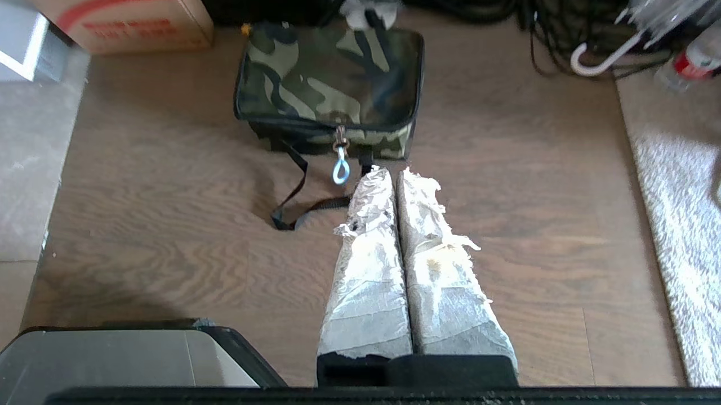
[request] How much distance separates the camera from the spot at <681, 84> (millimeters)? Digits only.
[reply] 710
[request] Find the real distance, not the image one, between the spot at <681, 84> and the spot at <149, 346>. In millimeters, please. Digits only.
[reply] 1018
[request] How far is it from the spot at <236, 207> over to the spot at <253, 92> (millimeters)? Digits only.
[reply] 249
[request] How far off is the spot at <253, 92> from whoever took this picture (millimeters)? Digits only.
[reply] 615
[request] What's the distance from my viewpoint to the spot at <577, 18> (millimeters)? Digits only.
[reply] 804
